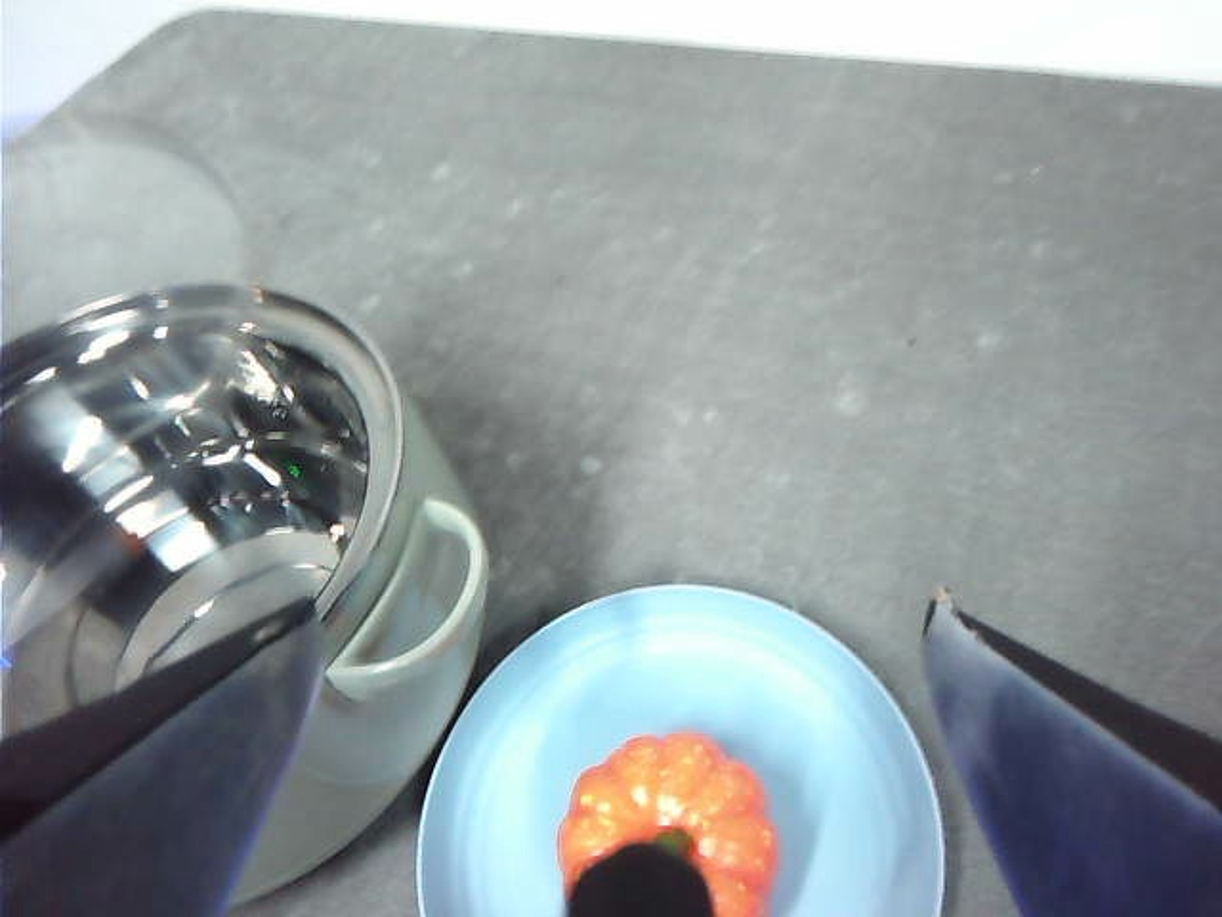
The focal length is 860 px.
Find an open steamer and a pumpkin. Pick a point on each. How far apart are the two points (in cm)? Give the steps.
Open steamer: at (172, 478), depth: about 42.8 cm
Pumpkin: at (669, 822), depth: about 30.0 cm
Gap in the image plane: about 26.6 cm
Depth gap = 42.8 - 30.0 = 12.8 cm
Distance = sqrt(gap in the image plane^2 + depth gap^2) = sqrt(26.6^2 + 12.8^2) = 29.5 cm
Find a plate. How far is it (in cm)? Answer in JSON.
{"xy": [842, 725], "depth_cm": 36.1}
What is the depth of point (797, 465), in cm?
45.0
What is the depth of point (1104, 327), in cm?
47.5
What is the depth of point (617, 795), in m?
0.307
